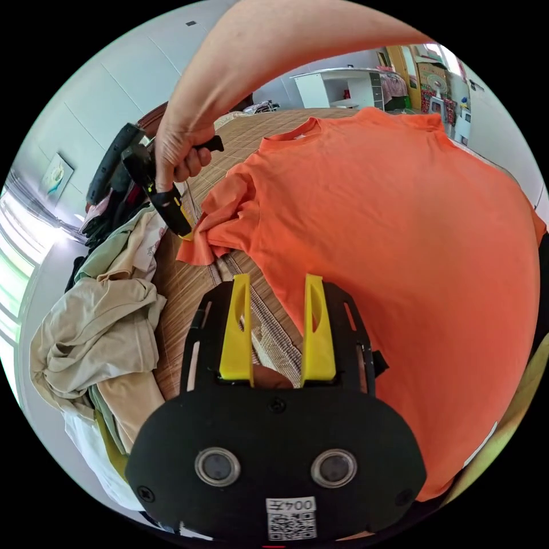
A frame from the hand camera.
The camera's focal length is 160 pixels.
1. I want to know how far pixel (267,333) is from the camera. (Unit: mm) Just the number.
235
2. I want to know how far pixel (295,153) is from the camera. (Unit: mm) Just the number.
412
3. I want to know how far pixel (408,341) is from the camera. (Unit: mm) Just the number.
154
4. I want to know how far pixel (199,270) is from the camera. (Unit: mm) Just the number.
348
